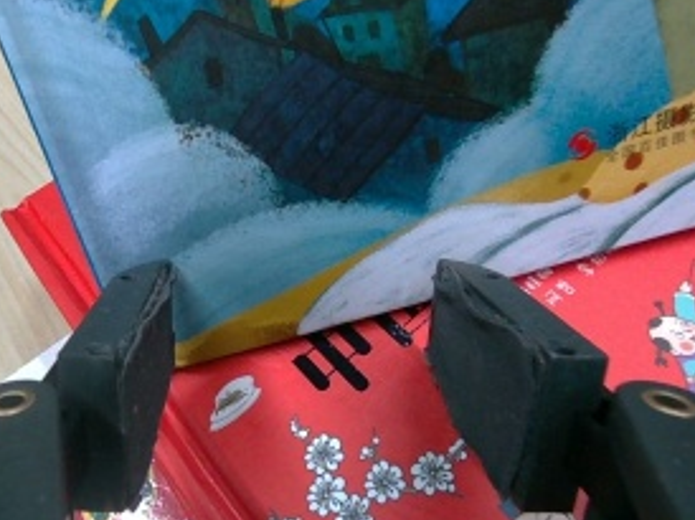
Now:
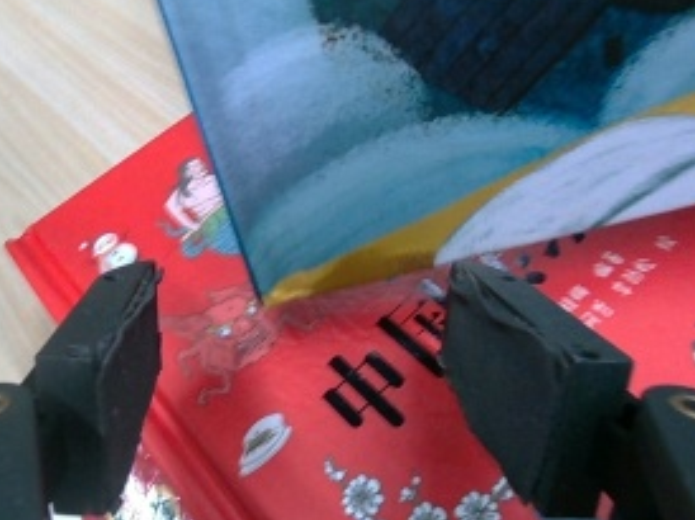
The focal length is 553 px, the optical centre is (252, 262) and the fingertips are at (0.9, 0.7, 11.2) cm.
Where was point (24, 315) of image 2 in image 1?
[17, 286]
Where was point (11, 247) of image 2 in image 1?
[6, 217]
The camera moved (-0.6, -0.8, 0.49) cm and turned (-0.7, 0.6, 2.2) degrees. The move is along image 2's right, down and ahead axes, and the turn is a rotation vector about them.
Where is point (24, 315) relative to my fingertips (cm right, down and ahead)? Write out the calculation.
Match in image 1: (17, 286)
Lens distortion: small
With the camera's turn undone = (17, 286) rotated by (0.7, -0.6, -2.2) degrees = (11, 288)
Disparity in y = 288 - 315 = -27 px
Pixels from centre = 288 - 262 = 26 px
Depth = (focal length * move down - pixels from centre * move ahead) / disparity = (553 * (-0.8) - 26 * 0.49) / (-27) = (-442.4 - 12.74) / (-27) = -455.14 / (-27) = 16.9 cm
Right of the camera = (x - centre x) * depth / focal length = (24 - 252) * 16.9 / 553 = -7.0 cm
Down from the camera = (y - centre y) * depth / focal length = (315 - 262) * 16.9 / 553 = 1.6 cm
From the fingertips = (right, down, depth) - fingertips = (-7.0, 1.6, 16.9) - (0.9, 0.7, 11.2) = (-7.9, 0.9, 5.7) cm
Between the fingers? no
